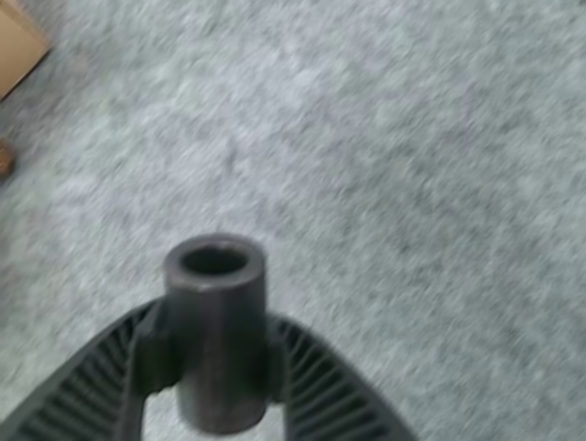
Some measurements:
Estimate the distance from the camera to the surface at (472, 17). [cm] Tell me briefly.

About 23.7 cm.

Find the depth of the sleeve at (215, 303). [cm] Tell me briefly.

Roughly 10.9 cm.

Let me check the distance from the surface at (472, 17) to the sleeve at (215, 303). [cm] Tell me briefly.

~17.9 cm

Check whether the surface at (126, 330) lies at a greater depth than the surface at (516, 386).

no

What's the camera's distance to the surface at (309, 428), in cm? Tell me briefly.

Approximately 9.5 cm.

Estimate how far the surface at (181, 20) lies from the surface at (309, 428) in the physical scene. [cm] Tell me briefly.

23.0 cm or so.

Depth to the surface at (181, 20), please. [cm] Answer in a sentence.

It's roughly 27.9 cm from the lens.

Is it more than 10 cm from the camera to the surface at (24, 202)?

yes

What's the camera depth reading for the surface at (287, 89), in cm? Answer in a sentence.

I'd say 25.2 cm.

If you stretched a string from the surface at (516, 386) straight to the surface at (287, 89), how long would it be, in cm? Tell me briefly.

Looks like 14.2 cm.

